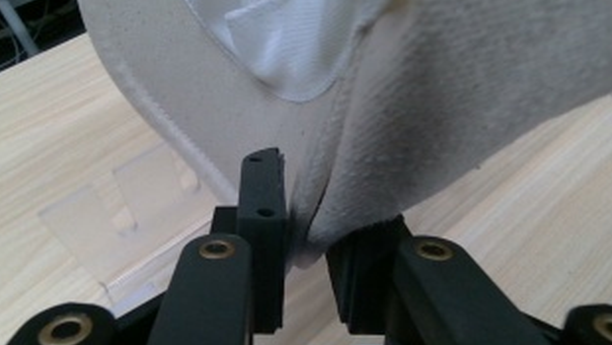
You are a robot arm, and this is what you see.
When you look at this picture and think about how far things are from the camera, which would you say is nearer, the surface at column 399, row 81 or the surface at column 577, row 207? the surface at column 399, row 81
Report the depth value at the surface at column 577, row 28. ~6.5 cm
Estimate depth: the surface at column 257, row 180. ~10.0 cm
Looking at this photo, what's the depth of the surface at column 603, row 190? ~24.3 cm
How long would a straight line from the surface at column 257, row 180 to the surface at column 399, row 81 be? ~4.5 cm
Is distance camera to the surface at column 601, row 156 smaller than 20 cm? no
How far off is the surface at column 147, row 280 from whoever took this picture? ~22.0 cm
